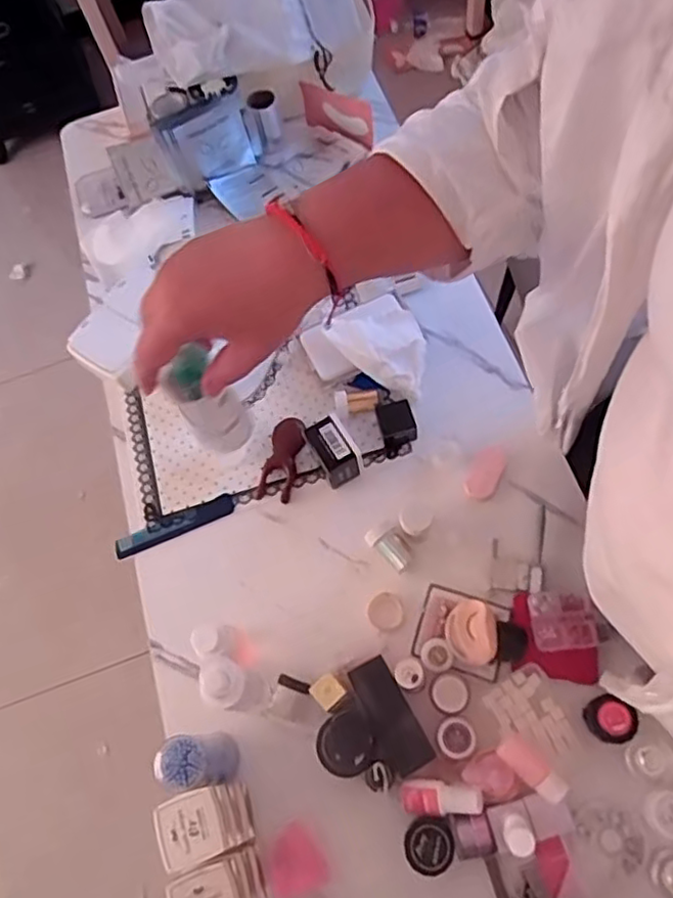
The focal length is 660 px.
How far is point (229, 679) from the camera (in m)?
0.517
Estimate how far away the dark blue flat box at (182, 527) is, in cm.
68.8
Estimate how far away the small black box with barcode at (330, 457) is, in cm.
66.6
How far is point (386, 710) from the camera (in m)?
0.571
